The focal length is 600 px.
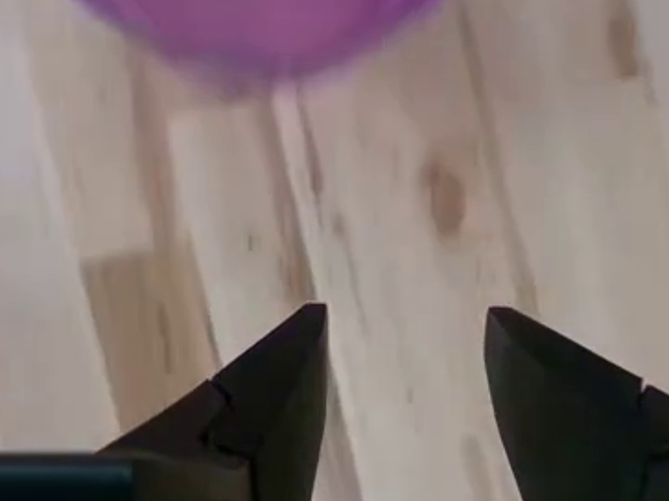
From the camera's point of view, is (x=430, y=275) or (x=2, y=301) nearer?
(x=2, y=301)

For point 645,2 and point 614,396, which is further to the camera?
point 645,2

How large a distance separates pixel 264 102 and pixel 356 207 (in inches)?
2.32

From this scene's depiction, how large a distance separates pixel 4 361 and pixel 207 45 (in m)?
0.15

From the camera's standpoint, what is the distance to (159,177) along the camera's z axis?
0.798 feet

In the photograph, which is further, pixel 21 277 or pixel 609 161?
pixel 609 161

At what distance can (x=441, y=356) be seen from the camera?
0.877 ft

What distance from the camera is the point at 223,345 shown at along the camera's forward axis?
0.25m

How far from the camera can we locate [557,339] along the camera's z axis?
8.8 centimetres

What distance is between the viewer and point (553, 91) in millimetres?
275

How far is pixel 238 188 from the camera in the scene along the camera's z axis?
0.818ft

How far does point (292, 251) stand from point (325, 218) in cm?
2.0

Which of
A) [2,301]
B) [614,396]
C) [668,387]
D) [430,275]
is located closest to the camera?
[614,396]

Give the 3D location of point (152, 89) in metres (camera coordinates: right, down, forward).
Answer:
(-0.073, -0.065, 0.242)

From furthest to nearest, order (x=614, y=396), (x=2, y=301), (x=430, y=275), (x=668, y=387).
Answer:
(x=668, y=387)
(x=430, y=275)
(x=2, y=301)
(x=614, y=396)

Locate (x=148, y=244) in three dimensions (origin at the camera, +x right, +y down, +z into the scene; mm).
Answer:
(-75, -3, 243)

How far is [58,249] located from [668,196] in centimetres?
27.9

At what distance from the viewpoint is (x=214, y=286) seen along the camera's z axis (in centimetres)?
24.8

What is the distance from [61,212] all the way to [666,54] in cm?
28.8

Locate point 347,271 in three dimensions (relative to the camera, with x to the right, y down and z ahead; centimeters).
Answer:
(0.6, 0.9, 25.8)

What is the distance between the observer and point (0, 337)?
234 mm

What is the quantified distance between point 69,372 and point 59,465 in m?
0.22

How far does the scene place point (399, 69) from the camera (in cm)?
26.1
